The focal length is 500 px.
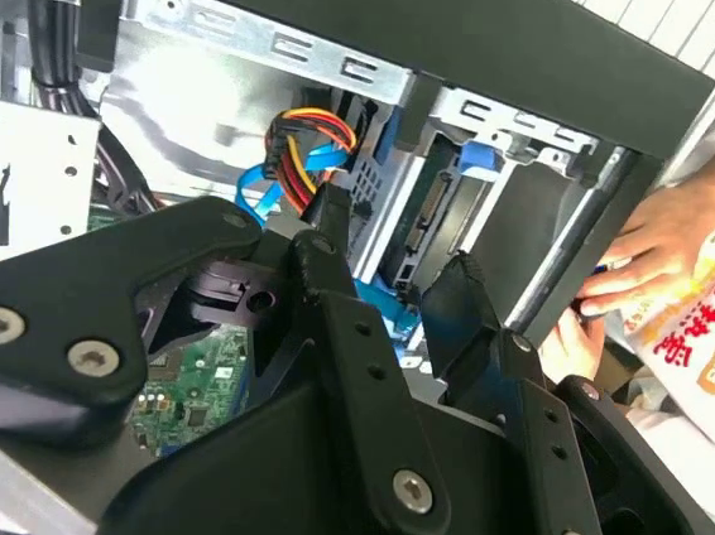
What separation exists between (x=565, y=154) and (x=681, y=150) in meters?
0.35

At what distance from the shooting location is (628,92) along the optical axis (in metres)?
0.19

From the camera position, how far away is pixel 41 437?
0.06 meters

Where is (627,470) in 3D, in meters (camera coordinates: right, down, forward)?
(0.053, 0.040, 0.097)

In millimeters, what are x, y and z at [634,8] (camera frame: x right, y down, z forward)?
(207, -194, 372)

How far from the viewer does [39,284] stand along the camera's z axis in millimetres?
69

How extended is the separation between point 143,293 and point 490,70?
135 millimetres

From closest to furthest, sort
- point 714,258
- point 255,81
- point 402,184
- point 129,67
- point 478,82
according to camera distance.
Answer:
point 478,82 → point 402,184 → point 129,67 → point 255,81 → point 714,258

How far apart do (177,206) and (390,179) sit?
0.439 ft

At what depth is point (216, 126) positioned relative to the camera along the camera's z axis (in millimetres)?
314

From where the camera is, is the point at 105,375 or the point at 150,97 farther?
the point at 150,97

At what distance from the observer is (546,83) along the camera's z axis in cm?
17.5

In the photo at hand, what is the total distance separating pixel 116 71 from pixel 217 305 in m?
0.23

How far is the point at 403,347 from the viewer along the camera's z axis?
250mm

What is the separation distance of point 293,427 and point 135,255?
0.128ft

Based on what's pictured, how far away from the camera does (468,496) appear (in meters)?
0.07

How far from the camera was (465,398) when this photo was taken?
0.11m

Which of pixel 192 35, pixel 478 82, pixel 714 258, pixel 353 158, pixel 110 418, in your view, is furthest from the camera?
pixel 714 258

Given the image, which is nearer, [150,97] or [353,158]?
[353,158]

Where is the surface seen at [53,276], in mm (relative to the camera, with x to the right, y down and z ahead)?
(-43, 1, 71)

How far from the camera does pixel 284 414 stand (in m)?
0.07

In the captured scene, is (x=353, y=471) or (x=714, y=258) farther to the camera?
(x=714, y=258)
